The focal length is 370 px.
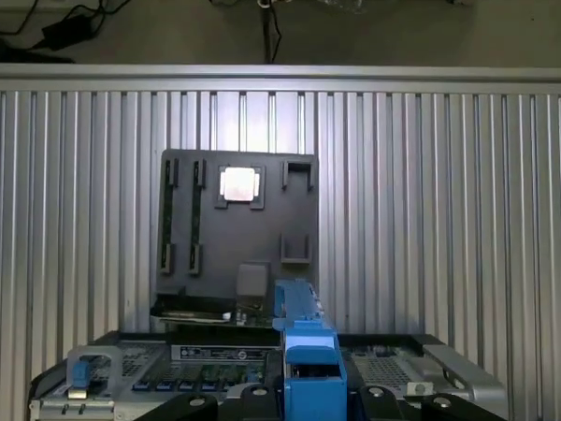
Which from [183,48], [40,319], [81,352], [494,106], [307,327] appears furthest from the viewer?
[183,48]

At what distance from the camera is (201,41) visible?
1.346m

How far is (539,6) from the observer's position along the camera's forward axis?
1.390 metres

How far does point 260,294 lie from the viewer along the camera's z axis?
0.340m

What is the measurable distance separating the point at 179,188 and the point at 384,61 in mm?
1137

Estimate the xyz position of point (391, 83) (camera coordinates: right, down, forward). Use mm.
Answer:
(150, -172, 502)

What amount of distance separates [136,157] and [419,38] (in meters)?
1.255

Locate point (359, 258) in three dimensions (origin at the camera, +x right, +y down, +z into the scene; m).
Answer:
(0.105, 0.064, 0.486)

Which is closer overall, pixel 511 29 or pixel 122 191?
pixel 122 191

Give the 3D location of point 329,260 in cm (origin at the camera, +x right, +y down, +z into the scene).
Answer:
(6.5, 6.6, 48.6)

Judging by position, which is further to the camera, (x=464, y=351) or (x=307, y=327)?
(x=464, y=351)

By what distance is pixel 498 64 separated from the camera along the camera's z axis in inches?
53.75

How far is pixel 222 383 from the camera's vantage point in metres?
0.353

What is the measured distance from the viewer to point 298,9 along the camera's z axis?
1.360m

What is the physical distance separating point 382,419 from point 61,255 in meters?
0.505

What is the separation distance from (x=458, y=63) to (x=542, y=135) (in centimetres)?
100.6

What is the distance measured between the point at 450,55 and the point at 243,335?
1339mm

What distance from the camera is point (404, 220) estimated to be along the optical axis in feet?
1.612

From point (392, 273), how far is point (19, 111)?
1.783 feet

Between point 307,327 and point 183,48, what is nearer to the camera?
point 307,327

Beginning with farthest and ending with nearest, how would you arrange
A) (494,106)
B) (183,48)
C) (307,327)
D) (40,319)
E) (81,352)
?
1. (183,48)
2. (494,106)
3. (40,319)
4. (81,352)
5. (307,327)

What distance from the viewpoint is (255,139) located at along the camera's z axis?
491 mm

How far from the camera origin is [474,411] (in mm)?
93
